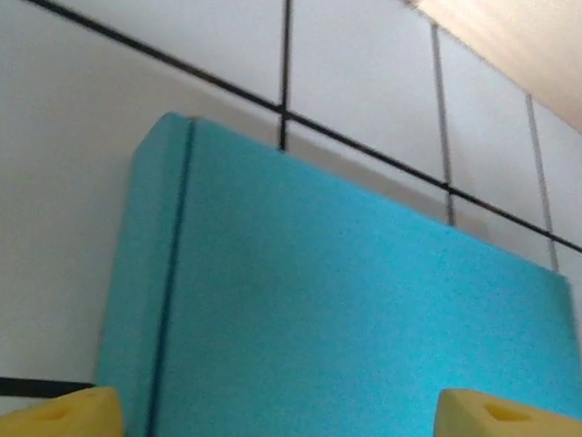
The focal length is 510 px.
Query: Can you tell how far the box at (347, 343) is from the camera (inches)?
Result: around 5.3 inches
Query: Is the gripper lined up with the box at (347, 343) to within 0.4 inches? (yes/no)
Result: no
